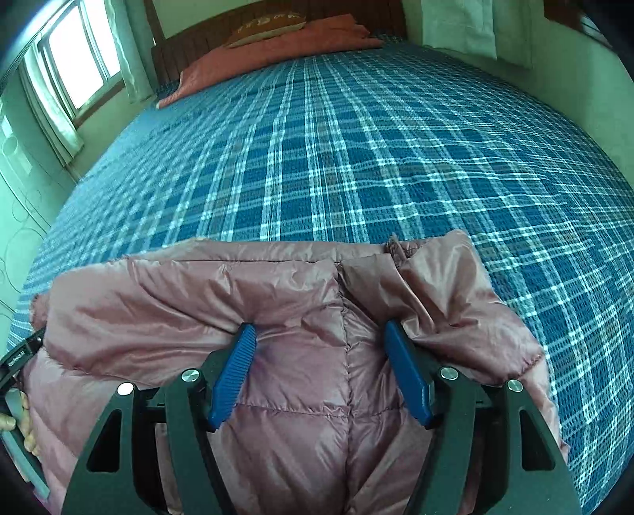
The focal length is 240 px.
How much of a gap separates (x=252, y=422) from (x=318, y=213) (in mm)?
146

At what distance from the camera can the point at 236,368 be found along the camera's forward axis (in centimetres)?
8.8

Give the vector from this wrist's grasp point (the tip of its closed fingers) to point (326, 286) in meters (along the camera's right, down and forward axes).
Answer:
(0.003, -0.027, -0.010)

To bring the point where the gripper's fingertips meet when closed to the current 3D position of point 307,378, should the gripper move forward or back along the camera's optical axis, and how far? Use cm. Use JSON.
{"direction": "back", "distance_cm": 2.8}

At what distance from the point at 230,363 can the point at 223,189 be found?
0.191 metres

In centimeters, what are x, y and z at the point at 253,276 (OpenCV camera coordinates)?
(-3.3, 0.5, 11.9)

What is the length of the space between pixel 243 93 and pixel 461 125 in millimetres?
475

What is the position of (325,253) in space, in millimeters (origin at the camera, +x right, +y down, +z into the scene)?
(4, -7, 142)

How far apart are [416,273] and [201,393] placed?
103 mm

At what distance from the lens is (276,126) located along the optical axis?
28.3 centimetres

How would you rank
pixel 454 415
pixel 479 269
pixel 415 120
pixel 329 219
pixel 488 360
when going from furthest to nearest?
pixel 415 120, pixel 329 219, pixel 479 269, pixel 488 360, pixel 454 415

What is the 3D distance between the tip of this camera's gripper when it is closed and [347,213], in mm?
90

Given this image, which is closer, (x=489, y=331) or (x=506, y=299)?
(x=489, y=331)

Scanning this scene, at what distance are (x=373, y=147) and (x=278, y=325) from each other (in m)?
0.192

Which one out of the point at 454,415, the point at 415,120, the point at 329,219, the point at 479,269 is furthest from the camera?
the point at 415,120

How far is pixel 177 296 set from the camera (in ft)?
0.380

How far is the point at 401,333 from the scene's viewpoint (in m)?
0.097

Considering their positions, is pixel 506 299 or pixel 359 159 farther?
pixel 359 159

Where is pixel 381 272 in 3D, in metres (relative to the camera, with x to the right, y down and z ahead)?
(0.029, 0.003, 0.110)

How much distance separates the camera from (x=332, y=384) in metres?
0.099

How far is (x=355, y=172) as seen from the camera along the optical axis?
0.198 m

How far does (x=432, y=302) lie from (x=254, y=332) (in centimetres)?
8.7

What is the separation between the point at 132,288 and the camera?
11.3cm

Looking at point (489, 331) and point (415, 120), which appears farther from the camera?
point (415, 120)

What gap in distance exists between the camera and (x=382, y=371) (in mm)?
103

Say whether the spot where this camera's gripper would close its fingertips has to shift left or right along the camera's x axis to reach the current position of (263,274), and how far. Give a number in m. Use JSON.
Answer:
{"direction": "left", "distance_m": 0.029}

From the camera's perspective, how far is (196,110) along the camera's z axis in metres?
0.466
